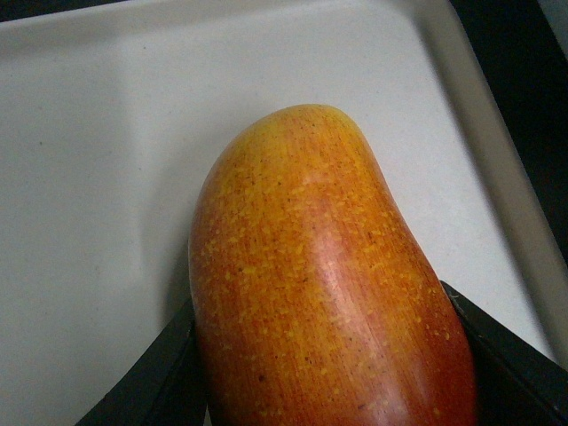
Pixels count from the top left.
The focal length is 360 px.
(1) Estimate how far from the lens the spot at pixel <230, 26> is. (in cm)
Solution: 13.7
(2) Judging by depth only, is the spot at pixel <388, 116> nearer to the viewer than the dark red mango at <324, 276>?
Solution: no
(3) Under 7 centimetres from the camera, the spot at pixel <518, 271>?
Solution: no
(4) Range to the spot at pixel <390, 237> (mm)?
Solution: 73
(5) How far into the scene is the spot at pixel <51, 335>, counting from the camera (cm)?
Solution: 11.1
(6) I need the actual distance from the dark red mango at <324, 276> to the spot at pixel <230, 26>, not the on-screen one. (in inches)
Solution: 4.6
